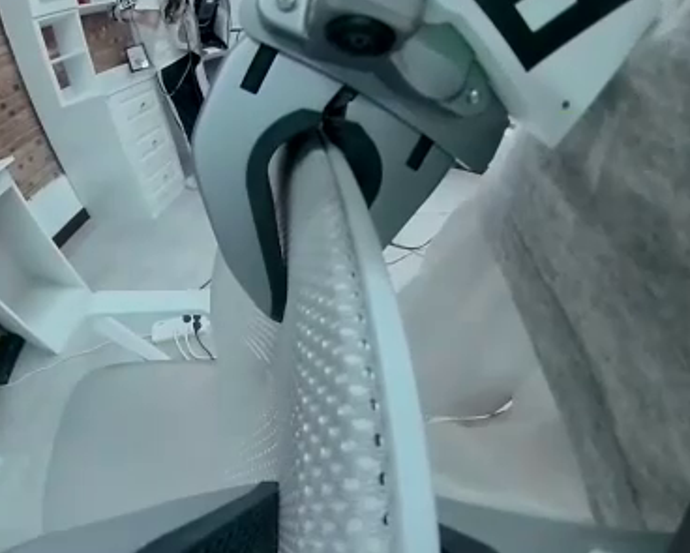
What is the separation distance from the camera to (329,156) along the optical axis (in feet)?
0.41

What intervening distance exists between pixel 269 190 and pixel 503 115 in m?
0.10

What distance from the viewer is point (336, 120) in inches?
4.42

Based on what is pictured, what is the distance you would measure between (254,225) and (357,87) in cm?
6.6

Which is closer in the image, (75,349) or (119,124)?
(75,349)

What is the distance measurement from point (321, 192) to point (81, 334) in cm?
139.2

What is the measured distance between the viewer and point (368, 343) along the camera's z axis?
72mm

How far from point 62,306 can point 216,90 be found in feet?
4.91

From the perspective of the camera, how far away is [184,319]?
0.98m

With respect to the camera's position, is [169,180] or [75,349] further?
[169,180]

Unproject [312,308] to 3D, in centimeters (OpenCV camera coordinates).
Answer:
(-1.0, 1.0, 9.0)

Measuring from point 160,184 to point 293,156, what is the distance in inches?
70.69

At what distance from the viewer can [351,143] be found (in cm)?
11.9

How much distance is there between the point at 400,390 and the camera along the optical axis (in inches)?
2.51

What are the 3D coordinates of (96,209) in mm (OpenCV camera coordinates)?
(-1567, -528, 1459)

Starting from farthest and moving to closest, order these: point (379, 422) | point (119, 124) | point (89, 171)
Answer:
point (89, 171)
point (119, 124)
point (379, 422)

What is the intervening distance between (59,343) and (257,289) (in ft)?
4.55

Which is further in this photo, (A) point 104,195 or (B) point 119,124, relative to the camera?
(A) point 104,195

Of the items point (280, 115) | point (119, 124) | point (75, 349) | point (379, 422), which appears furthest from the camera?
point (119, 124)

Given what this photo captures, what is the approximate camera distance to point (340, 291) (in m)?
0.09

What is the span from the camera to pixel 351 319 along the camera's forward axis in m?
0.08

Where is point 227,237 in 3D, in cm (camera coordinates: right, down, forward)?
(-4.8, -1.8, 11.2)

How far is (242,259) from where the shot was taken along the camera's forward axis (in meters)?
0.12
